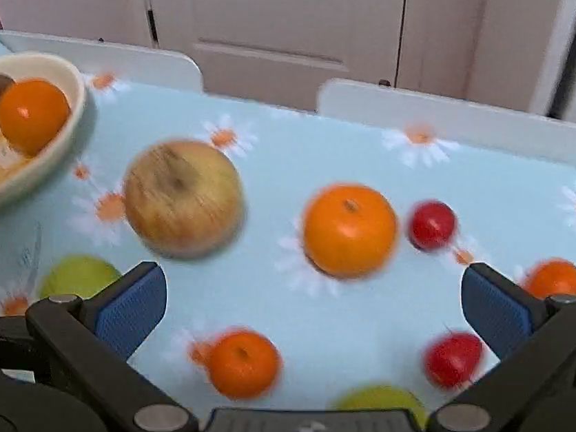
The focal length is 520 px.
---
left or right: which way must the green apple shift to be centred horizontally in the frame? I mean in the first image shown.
right
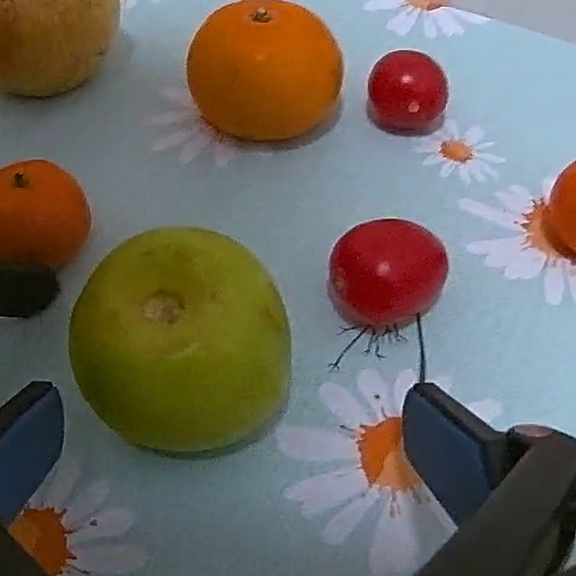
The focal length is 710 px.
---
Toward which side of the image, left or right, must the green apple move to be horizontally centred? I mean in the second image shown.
right
